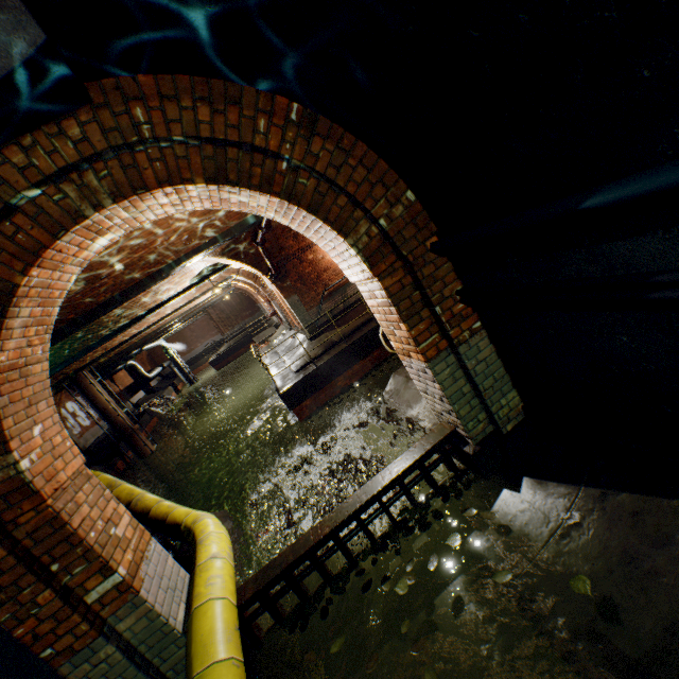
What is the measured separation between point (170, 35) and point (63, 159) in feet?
3.49

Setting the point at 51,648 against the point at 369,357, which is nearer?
the point at 51,648

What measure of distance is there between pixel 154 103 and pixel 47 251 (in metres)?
1.29

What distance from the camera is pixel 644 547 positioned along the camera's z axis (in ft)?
7.70

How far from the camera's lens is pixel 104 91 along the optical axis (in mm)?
2275

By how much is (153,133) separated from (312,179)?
1.19 m

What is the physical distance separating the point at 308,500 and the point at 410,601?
2892 millimetres

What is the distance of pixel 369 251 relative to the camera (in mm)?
3072

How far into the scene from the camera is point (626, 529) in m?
2.48

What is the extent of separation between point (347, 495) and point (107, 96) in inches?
200

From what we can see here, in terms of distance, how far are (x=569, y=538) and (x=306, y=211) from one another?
3436 millimetres

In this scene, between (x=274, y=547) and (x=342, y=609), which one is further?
(x=274, y=547)

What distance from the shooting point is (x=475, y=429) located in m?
3.62

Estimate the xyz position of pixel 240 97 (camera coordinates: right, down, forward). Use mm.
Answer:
(-734, -1794, 2512)

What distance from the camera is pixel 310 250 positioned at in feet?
42.2

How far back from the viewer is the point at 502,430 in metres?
3.52

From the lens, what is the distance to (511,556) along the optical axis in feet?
9.53

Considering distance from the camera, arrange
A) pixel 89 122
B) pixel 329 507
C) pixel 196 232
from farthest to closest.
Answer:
pixel 196 232
pixel 329 507
pixel 89 122

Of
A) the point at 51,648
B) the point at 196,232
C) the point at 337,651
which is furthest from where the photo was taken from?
the point at 196,232

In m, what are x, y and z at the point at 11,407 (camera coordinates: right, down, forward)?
(-2.45, 0.51, 2.54)

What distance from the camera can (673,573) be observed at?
2.17 metres

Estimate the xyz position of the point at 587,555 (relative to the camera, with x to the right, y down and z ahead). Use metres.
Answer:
(1.88, 1.63, 2.57)

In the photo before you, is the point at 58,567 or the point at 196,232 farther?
the point at 196,232
